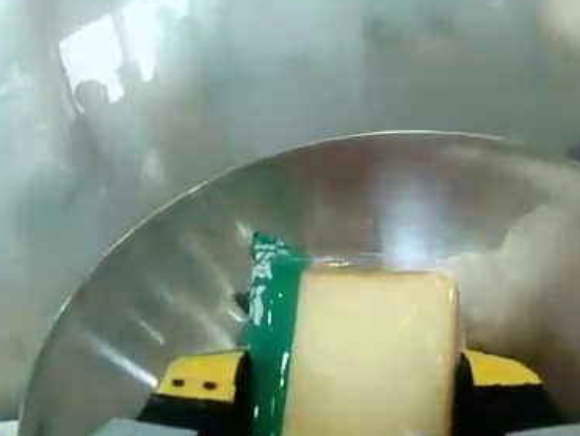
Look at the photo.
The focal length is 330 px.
Is the surface at column 351, row 119 further back in the scene than the surface at column 282, row 276? True or false?
True
Relative to the camera, is the surface at column 323, row 105 nearer than the surface at column 311, row 433? True or false?
False
What's the z-distance of the surface at column 503, row 427 from the camera?
5.4cm
Is the surface at column 301, row 406 less than 5.9cm out from the lens? True or false?
False
What's the distance from my viewpoint to the surface at column 387, row 339?
9.0cm
